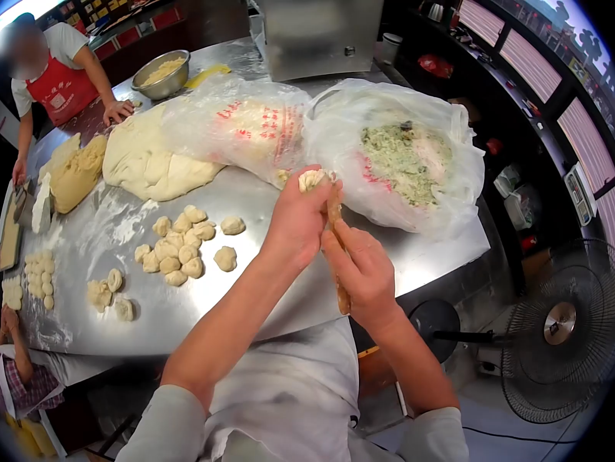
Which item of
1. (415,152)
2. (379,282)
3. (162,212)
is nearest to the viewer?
(379,282)

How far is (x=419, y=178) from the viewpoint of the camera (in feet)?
1.452

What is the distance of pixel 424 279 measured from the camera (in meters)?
0.488

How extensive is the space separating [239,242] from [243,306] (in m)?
0.261

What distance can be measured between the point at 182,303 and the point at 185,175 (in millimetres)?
298

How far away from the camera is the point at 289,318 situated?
1.498 feet

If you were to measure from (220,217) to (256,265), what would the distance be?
0.966 feet

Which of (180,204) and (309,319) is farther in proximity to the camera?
(180,204)

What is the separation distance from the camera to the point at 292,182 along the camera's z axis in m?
0.320

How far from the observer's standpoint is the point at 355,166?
0.399 meters

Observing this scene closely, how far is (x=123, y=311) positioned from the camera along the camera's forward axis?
40.5 centimetres

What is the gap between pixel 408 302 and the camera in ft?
4.272

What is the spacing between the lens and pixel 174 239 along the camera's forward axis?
459mm

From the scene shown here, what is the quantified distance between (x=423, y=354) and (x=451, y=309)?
133.4 cm

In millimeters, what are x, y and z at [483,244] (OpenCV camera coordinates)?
(484, 40, 513)

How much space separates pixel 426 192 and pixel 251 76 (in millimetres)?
687

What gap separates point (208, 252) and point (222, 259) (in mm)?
49

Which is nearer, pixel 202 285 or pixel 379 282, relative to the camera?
pixel 379 282

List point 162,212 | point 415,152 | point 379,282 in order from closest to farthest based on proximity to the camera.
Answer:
1. point 379,282
2. point 415,152
3. point 162,212

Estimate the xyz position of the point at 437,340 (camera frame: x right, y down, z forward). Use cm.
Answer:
(81.3, 66.8, 118.1)

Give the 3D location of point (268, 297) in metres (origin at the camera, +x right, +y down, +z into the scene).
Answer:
(-0.045, 0.078, 0.269)

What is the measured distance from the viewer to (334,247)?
0.286 m
